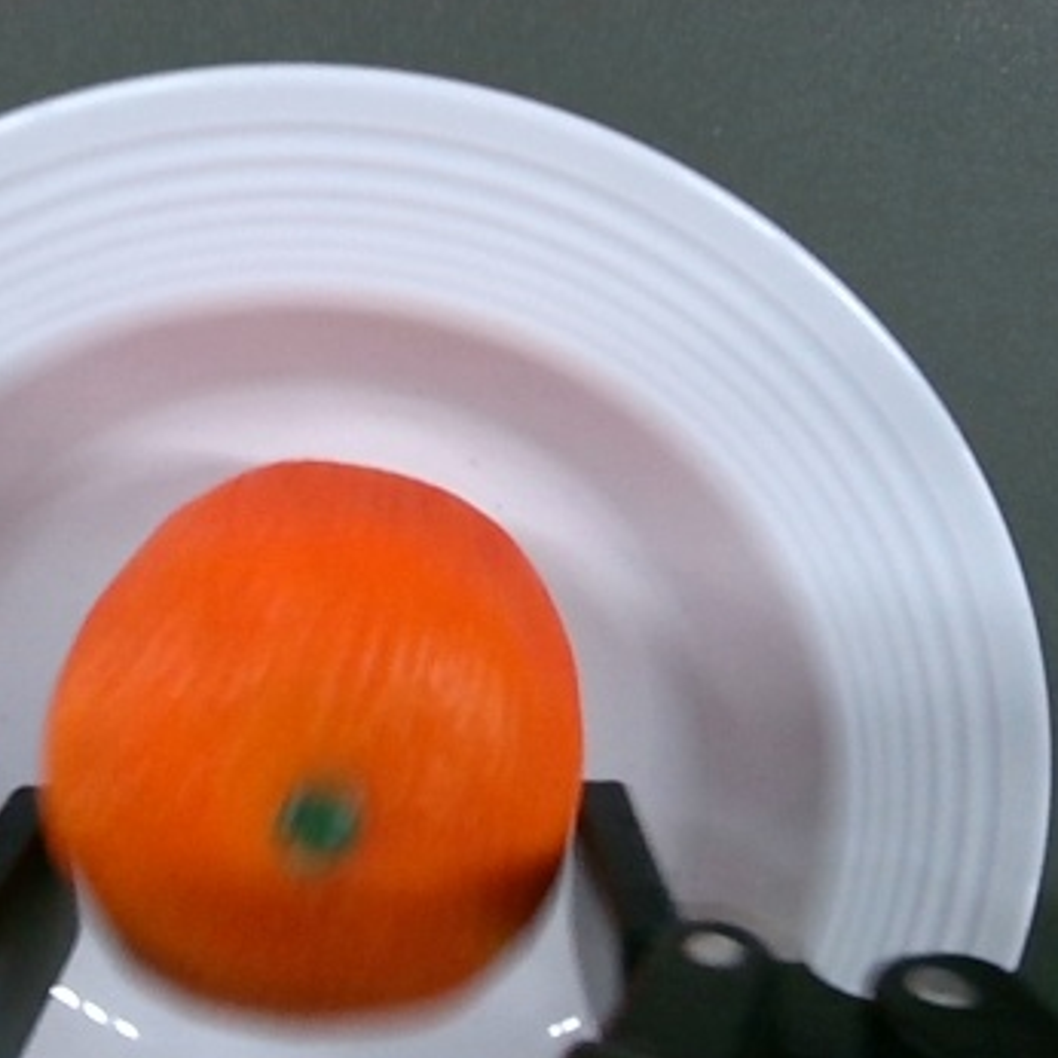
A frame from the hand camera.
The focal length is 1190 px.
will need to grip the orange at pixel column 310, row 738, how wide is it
Around 59 millimetres, I'd say.
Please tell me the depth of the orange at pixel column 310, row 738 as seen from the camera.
Estimated at 119 millimetres.
